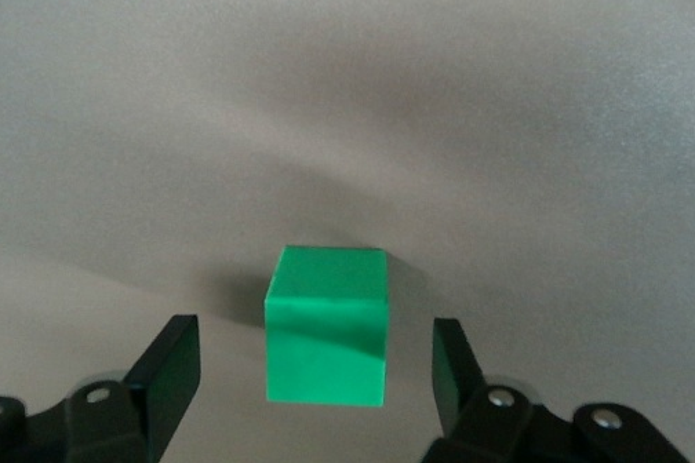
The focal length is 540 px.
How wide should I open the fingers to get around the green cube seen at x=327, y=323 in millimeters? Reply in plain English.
Approximately 32 millimetres.
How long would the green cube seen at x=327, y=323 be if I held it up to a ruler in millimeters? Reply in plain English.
Best guess, 45 millimetres.
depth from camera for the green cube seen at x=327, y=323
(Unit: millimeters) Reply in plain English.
Close to 138 millimetres.
